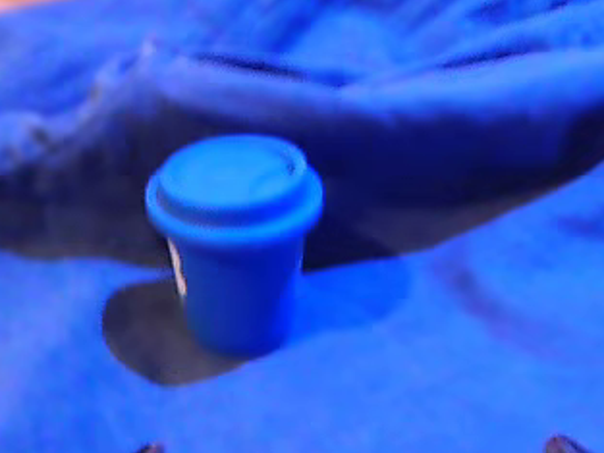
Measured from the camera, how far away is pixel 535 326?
0.198m

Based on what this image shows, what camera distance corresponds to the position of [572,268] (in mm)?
216

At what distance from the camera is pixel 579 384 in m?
0.181

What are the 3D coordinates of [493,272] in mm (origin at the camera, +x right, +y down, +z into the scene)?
(47, 12, 215)

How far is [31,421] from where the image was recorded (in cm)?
16.6

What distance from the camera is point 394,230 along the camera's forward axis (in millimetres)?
227

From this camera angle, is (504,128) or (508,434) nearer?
(508,434)

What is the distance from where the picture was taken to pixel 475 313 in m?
0.203

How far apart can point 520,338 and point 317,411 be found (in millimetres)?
51

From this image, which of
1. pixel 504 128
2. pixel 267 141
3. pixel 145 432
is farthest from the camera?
pixel 504 128

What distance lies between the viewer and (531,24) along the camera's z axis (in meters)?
0.266

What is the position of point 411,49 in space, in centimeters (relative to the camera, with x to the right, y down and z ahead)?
(3.9, -6.3, 31.4)

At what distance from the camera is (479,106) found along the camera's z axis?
208 millimetres

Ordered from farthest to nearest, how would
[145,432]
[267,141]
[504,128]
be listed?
[504,128] → [267,141] → [145,432]

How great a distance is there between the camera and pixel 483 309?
0.668 feet

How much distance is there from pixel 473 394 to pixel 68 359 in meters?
0.085

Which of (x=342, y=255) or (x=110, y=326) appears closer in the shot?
(x=110, y=326)

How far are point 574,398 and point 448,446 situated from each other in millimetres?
31

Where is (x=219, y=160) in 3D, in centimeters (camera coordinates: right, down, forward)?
(-1.7, -1.4, 18.3)

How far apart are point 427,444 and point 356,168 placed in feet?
0.238

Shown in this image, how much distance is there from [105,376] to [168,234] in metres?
0.034

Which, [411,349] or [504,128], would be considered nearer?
[411,349]

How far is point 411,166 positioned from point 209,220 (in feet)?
0.215
